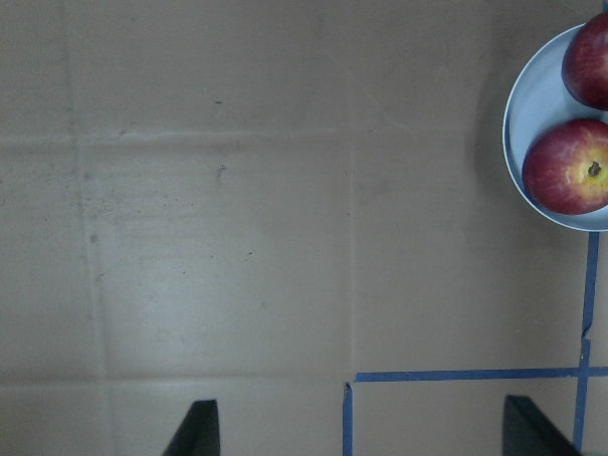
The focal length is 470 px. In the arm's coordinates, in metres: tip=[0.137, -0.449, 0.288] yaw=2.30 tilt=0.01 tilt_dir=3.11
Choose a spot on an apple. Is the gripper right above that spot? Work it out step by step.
Apple: pixel (577, 166)
Where the gripper would land: (336, 274)
Offset right in the picture ≈ 0.190 m
Offset up in the picture ≈ 0.094 m
Picture right, in the arm's axes = (cos(yaw), sin(yaw)) = (cos(2.30), sin(2.30)) = (-0.666, 0.746)
Picture up, in the arm's axes = (-sin(yaw), cos(yaw)) = (-0.746, -0.666)
Move = offset right · picture right + offset up · picture up = 0.190 · (-0.666, 0.746) + 0.094 · (-0.746, -0.666) = (-0.197, 0.079) m
Goal = tip + move = (0.137, -0.449) + (-0.197, 0.079) = (-0.060, -0.370) m
Distance to move = √((-0.197)² + 0.079²) = 0.212 m
Lined up (within 0.02 m)? 0.212 ≥ 0.02, so no
